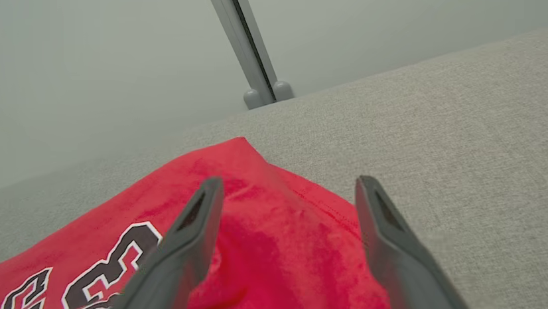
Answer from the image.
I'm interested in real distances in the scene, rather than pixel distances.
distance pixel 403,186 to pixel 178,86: 62.7 cm.
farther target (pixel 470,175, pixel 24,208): Pixel 24,208.
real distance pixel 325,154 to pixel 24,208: 38.5 cm.
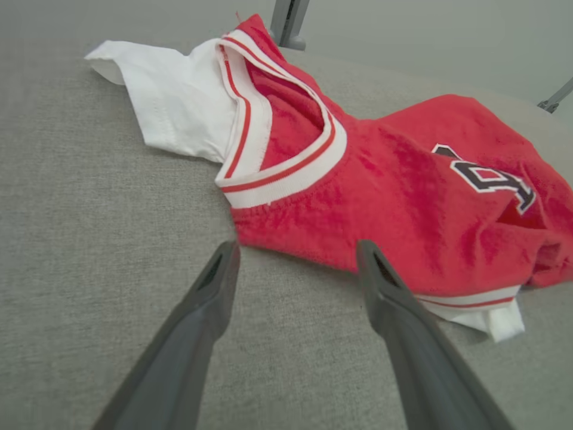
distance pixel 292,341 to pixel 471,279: 10.7 cm.
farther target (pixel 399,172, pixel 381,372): Pixel 399,172.
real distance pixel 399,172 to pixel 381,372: 12.2 cm.
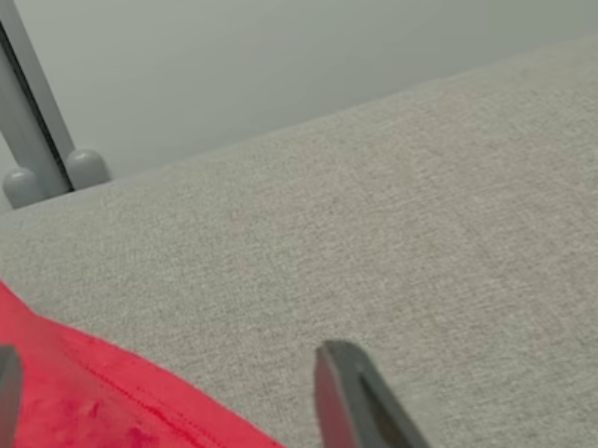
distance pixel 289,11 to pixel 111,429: 56.3 cm.
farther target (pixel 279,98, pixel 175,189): Pixel 279,98.
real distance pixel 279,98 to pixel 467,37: 18.6 cm.
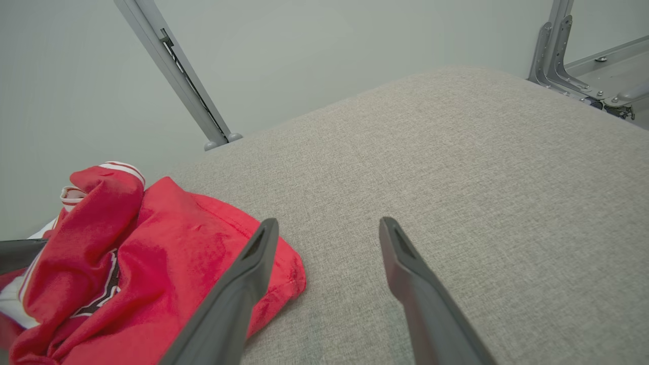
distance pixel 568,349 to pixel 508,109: 22.6 cm.
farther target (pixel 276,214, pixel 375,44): Pixel 375,44.
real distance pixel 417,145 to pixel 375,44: 51.1 cm.
